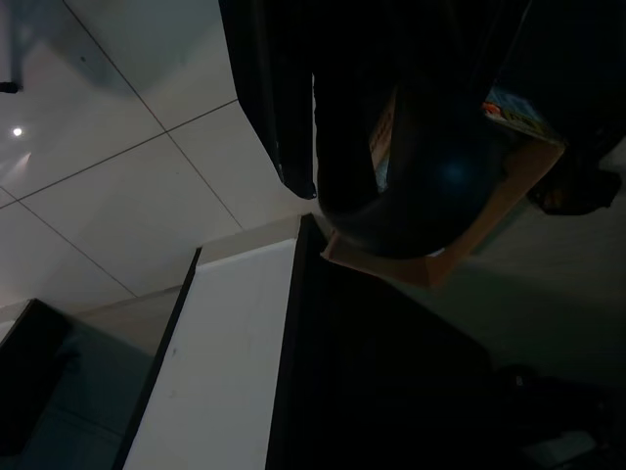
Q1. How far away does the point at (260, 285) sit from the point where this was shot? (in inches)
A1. 32.2 inches.

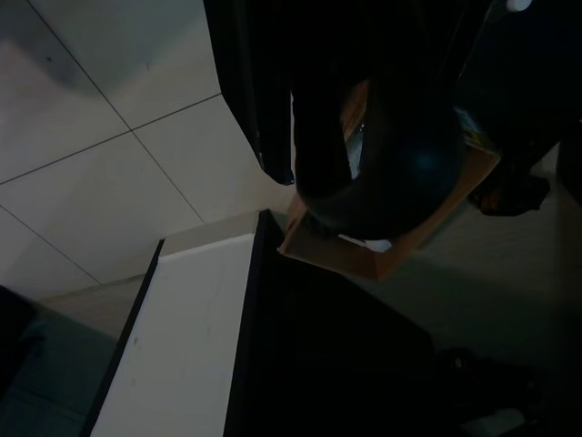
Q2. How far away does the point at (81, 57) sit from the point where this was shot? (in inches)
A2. 25.7 inches.

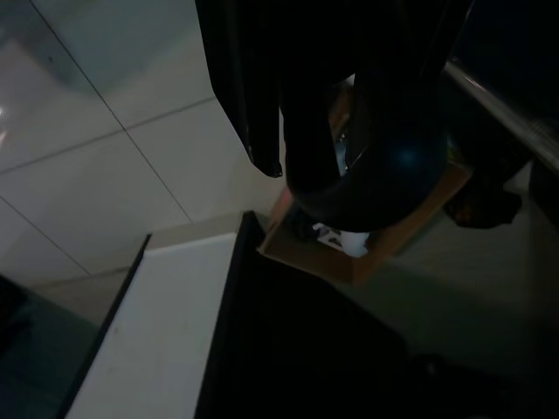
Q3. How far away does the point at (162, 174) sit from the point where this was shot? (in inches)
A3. 32.9 inches.

